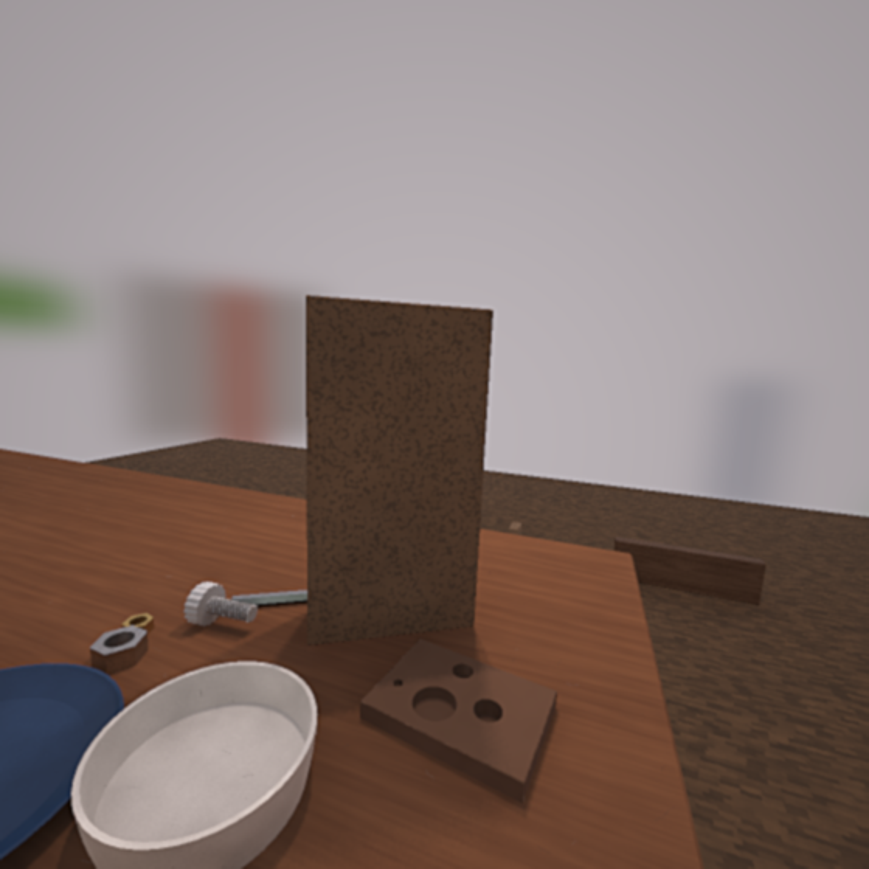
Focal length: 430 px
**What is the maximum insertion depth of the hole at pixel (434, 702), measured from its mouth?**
around 7 millimetres

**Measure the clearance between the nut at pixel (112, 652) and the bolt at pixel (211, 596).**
around 24 millimetres

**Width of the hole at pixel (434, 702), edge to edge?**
around 25 millimetres

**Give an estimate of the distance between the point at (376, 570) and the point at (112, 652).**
around 164 millimetres

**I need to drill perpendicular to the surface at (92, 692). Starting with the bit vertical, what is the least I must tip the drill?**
around 28°

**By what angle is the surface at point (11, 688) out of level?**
around 26°

